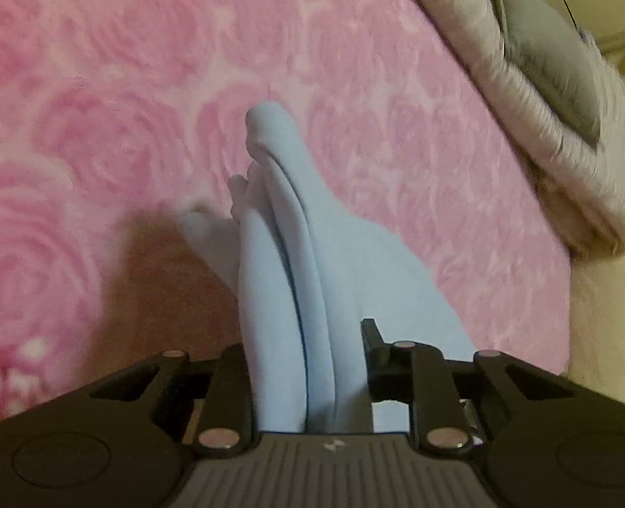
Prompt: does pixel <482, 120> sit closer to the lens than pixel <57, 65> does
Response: no

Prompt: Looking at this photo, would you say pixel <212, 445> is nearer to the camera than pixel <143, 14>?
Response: yes

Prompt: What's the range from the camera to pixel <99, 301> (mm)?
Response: 213 millimetres from the camera.

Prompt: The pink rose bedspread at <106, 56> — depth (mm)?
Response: About 226 millimetres.

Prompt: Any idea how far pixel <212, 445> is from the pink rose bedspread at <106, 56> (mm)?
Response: Around 278 millimetres, point to point.

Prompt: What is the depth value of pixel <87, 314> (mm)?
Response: That's 206 millimetres.

